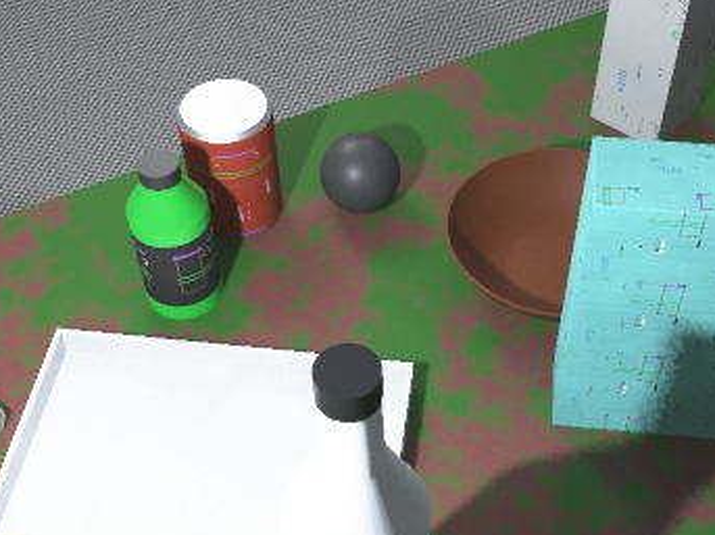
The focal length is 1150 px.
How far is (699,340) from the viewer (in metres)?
0.731

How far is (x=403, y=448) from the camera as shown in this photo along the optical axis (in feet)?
2.646

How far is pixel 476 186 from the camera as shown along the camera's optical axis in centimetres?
93.5

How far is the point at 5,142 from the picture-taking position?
90.41 inches

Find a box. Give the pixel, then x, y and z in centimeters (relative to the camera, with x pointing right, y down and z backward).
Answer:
(663, 15), at (24.5, -20.1, -92.8)

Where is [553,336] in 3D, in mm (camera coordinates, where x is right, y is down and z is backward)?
(150, 53, -876)

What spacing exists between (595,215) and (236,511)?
12.40 inches

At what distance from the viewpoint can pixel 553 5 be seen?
256.4cm

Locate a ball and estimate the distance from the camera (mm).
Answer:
(359, 171), 922 mm

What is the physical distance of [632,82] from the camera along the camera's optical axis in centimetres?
99.0

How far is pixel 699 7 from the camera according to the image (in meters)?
0.927

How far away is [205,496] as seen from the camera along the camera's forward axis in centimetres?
78.4

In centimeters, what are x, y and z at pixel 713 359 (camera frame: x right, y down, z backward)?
(23.3, 6.0, -74.3)

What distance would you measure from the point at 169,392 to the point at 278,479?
0.113m
